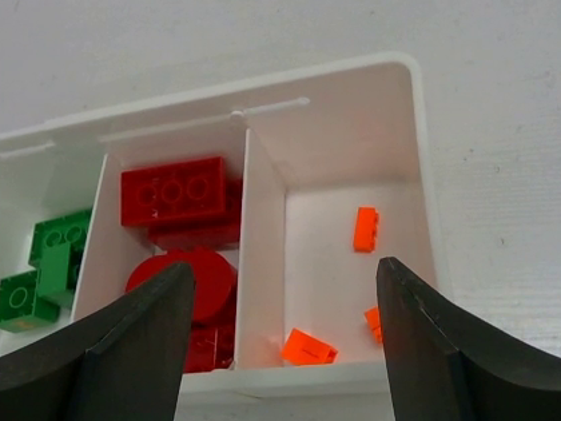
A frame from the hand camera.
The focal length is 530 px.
If you kept only the pixel columns with index above width / 2, would the orange brick at (367, 215) still be visible?
Yes
Which way should the camera turn, left or right, for the orange brick at (367, 215) to leave the frame before whatever is at the centre of the current view does?
Left
